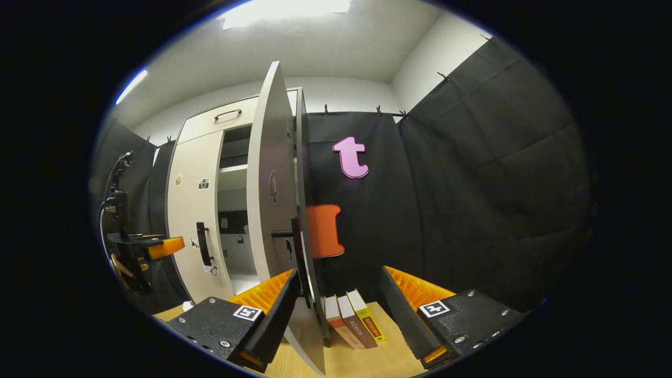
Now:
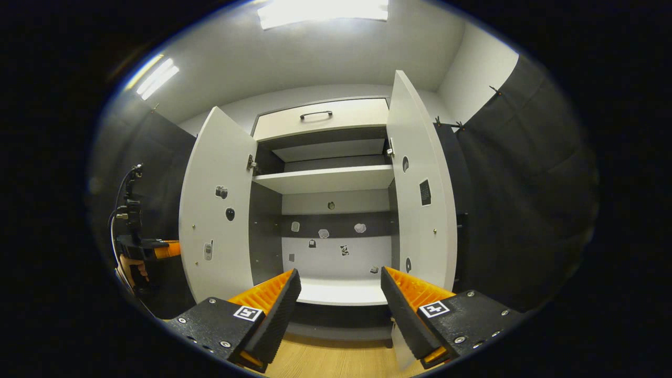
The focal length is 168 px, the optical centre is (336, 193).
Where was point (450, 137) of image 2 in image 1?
[391, 127]
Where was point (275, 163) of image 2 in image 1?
hidden
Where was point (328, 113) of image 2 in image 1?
[238, 112]
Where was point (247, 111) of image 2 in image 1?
[196, 106]
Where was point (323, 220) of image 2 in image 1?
[245, 216]
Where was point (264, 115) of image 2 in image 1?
[190, 118]
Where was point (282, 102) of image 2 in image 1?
[229, 95]
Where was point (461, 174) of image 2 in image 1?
[400, 163]
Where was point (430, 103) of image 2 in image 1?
[379, 94]
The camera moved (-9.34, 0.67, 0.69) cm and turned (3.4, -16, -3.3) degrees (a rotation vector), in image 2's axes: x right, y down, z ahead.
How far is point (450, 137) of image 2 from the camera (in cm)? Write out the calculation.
In image 1: (391, 127)
Lens distortion: too large to triangulate
Estimated depth: about 77.0 cm
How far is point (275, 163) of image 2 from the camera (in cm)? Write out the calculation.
In image 1: hidden, so can't triangulate
Estimated depth: about 43.8 cm
